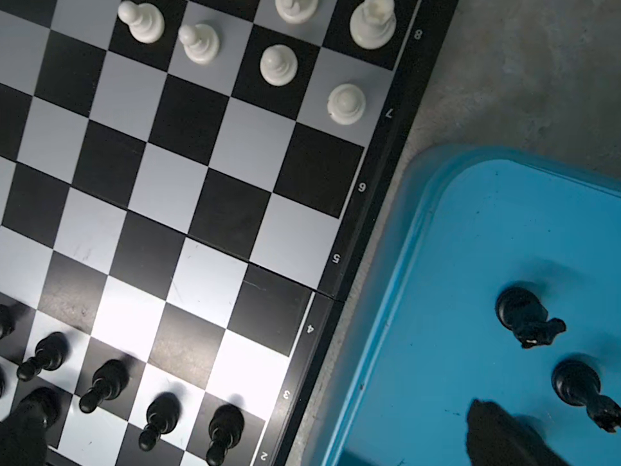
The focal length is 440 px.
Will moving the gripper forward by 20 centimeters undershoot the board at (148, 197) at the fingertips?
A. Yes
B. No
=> B
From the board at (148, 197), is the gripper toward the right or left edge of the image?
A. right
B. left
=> A
